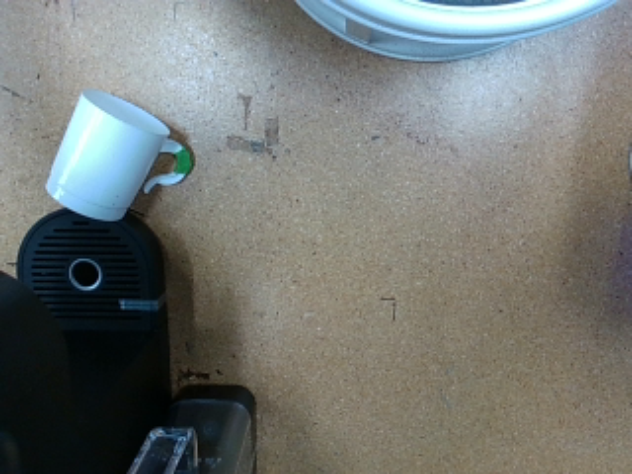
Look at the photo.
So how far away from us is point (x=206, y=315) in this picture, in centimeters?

55.7 cm

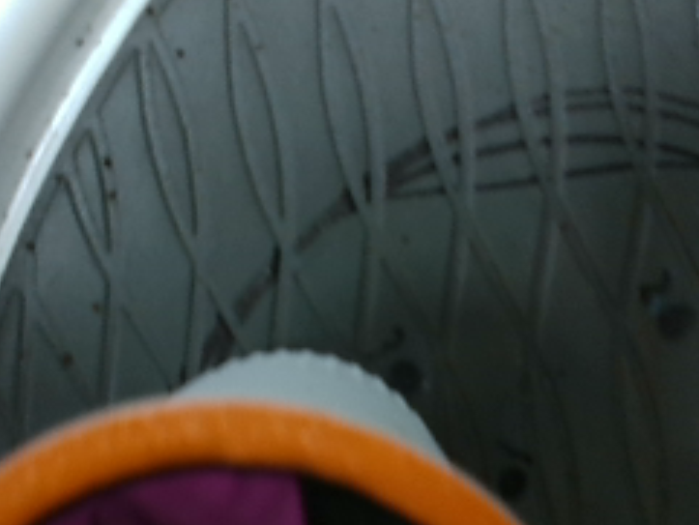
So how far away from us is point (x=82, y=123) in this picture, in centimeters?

9.7 cm

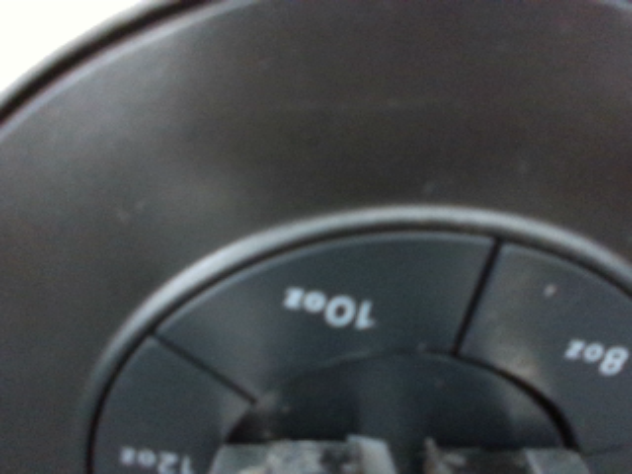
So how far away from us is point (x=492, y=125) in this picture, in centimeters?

4.9 cm

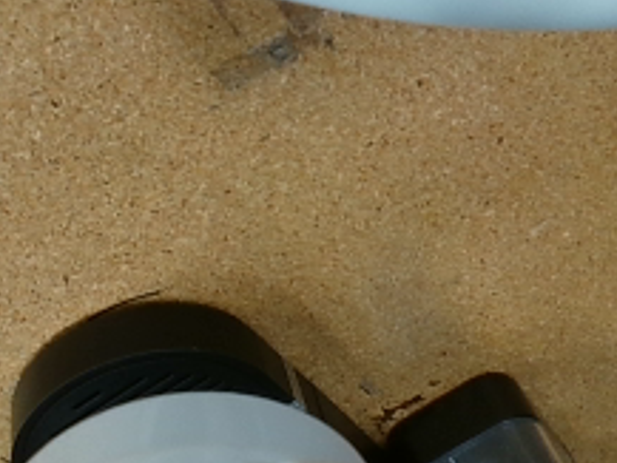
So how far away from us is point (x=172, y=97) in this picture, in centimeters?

30.9 cm

